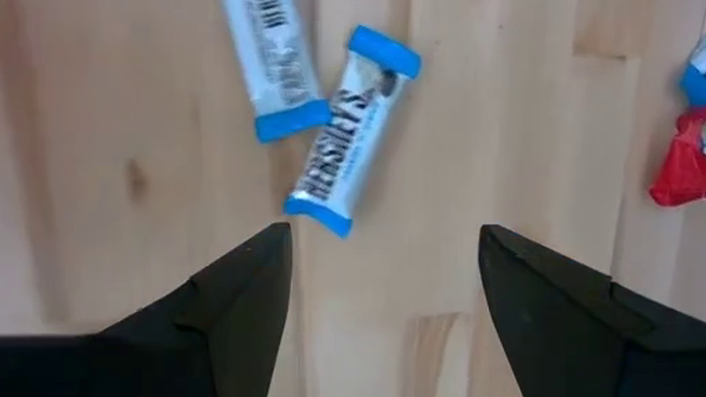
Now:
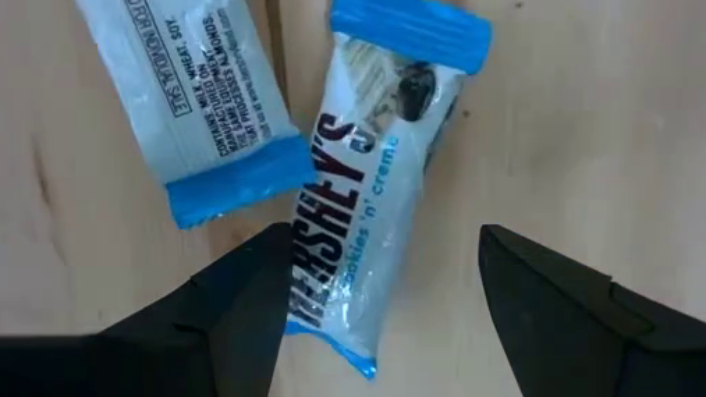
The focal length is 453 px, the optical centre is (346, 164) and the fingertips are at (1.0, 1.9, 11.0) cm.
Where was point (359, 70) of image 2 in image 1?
[362, 70]
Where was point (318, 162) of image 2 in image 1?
[335, 112]
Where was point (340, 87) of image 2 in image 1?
[352, 77]
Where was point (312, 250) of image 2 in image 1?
[327, 159]
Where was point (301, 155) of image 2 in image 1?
[326, 109]
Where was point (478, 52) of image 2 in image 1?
[415, 69]
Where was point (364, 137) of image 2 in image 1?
[362, 101]
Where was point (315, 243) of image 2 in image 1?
[329, 155]
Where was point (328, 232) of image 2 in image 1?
[337, 149]
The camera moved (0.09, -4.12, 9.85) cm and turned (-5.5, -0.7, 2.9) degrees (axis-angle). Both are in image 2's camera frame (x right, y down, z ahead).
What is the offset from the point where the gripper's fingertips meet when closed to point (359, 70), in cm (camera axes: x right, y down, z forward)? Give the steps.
In image 1: (362, 70)
Lens distortion: small
With the camera's turn undone = (362, 70) rotated by (5.5, 0.7, -2.9) degrees = (362, 23)
Shift in y = 23 − 70 = -47 px
Pixels from centre = 23 − 164 = -141 px
Depth = (focal length × move down − pixels from centre × move ahead) / shift = (453 × (-4.12) − (-141) × 9.85) / (-47) = (-1866.36 − (-1388.85)) / (-47) = -477.51 / (-47) = 10.2 cm
Right of the camera = (x − centre x) × depth / focal length = (359 − 346) × 10.2 / 453 = 0.3 cm
Down from the camera = (y − centre y) × depth / focal length = (70 − 164) × 10.2 / 453 = -2.1 cm
Offset = (right, down, depth) − fingertips = (0.3, -2.1, 10.2) − (1.0, 1.9, 11.0) = (-0.7, -4.0, -0.8) cm
Is that point where the fingertips would close? no
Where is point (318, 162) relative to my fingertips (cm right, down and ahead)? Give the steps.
In image 1: (335, 112)
Lens distortion: small
With the camera's turn undone = (335, 112) rotated by (5.5, 0.7, -2.9) degrees = (337, 68)
Shift in y = 68 − 162 = -94 px
Pixels from centre = 68 − 164 = -96 px
Depth = (focal length × move down − pixels from centre × move ahead) / shift = (453 × (-4.12) − (-96) × 9.85) / (-94) = (-1866.36 − (-945.6)) / (-94) = -920.76 / (-94) = 9.8 cm
Right of the camera = (x − centre x) × depth / focal length = (318 − 346) × 9.8 / 453 = -0.6 cm
Down from the camera = (y − centre y) × depth / focal length = (162 − 164) × 9.8 / 453 = 0.0 cm
Offset = (right, down, depth) − fingertips = (-0.6, 0.0, 9.8) − (1.0, 1.9, 11.0) = (-1.6, -1.9, -1.2) cm
Is that point where the fingertips would close? no
